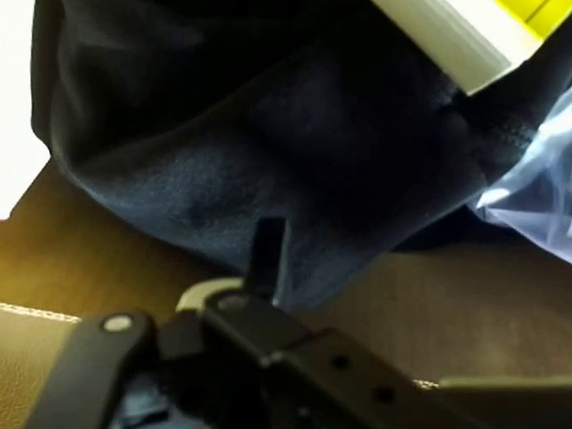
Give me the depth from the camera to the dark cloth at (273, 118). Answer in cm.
21.6 cm
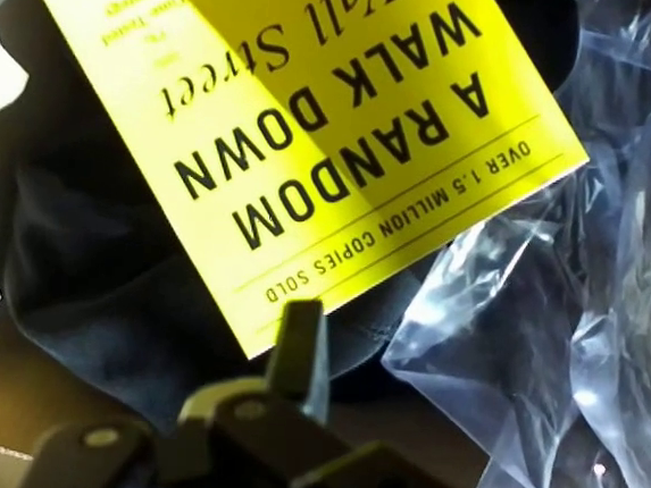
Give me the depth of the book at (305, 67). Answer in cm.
29.8 cm
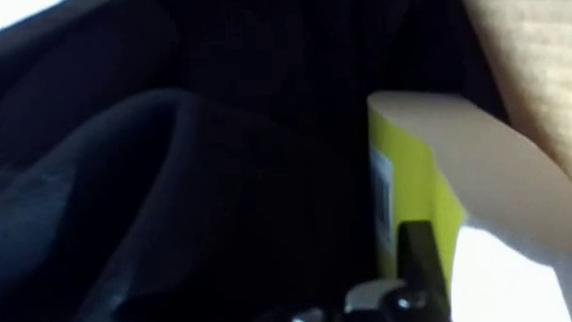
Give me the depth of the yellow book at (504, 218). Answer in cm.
13.4 cm
